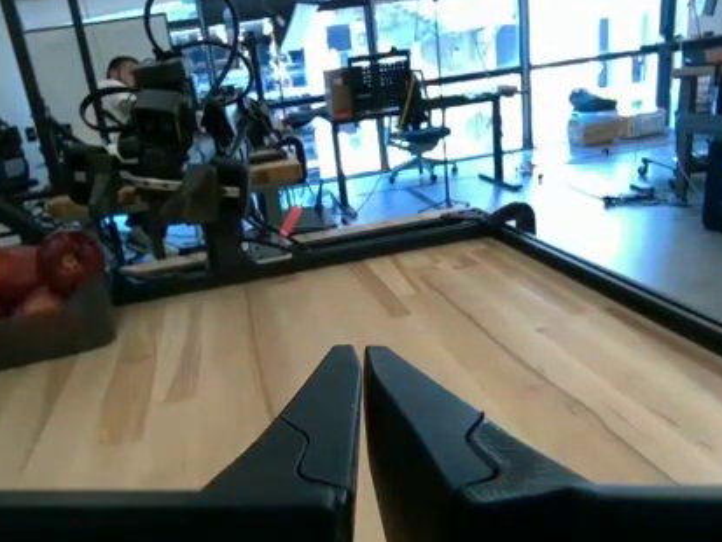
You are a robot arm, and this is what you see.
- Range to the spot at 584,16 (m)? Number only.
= 4.5
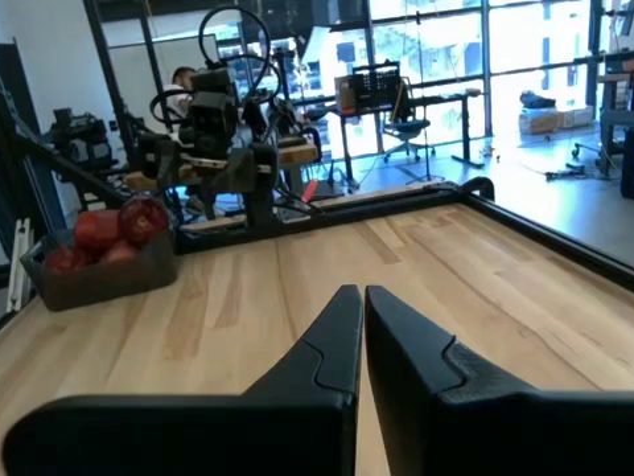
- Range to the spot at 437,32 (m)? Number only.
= 4.1
